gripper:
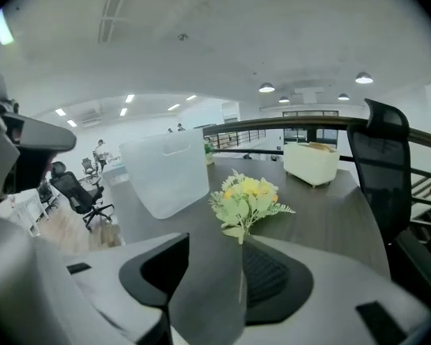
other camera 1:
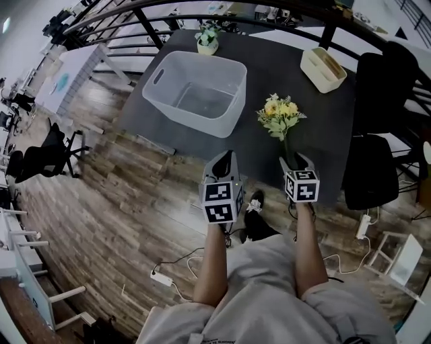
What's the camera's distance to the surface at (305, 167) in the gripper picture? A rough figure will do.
About 15 inches
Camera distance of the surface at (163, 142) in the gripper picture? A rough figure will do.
About 11 inches
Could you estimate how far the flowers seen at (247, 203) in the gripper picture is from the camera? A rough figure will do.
About 9 inches
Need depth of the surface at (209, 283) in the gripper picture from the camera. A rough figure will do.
About 6 inches
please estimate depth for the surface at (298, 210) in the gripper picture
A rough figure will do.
About 11 inches
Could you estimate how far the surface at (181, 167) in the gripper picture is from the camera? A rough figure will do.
About 13 inches
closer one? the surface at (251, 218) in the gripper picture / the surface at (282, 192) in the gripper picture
The surface at (251, 218) in the gripper picture
